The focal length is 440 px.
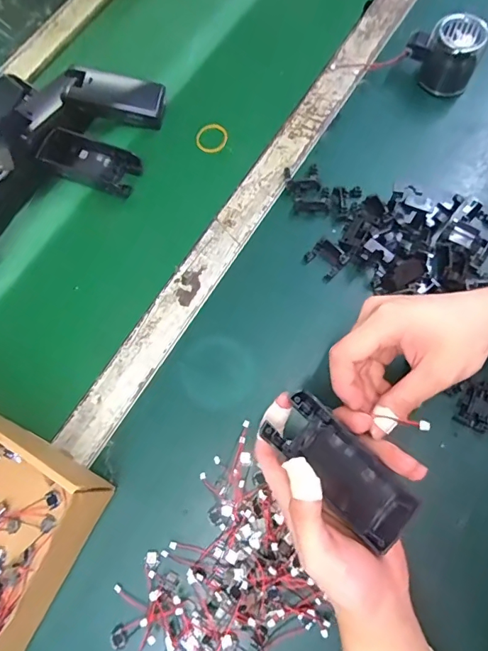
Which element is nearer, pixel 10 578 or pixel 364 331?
pixel 364 331

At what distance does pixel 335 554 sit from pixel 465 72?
1.579ft

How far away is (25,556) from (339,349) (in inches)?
11.90

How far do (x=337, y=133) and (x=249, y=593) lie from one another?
44.8cm

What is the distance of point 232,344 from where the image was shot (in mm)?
410

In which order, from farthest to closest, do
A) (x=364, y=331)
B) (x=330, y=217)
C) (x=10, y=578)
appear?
(x=330, y=217)
(x=10, y=578)
(x=364, y=331)

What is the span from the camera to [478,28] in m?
0.441

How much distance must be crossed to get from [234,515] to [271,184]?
12.56 inches

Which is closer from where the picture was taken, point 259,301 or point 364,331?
point 364,331

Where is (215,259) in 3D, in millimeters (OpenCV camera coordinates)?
(-29, -66, 434)

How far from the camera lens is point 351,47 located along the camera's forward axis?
500 millimetres

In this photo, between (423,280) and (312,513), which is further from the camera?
(423,280)

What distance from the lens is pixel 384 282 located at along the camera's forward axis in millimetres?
411

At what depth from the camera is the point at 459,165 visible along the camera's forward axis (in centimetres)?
45.0

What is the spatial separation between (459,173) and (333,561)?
1.276 ft

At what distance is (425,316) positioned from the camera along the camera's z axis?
283 mm

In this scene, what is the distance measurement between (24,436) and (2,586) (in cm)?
11.5

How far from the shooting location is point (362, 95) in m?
0.493

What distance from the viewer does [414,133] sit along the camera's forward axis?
1.540ft

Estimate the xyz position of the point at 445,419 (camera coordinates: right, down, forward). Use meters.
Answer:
(0.176, 0.082, 0.382)

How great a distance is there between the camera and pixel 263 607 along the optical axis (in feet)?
1.119

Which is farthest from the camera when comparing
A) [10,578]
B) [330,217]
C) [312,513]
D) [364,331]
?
[330,217]

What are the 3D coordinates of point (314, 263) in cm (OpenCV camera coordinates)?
(7.0, -6.2, 43.1)
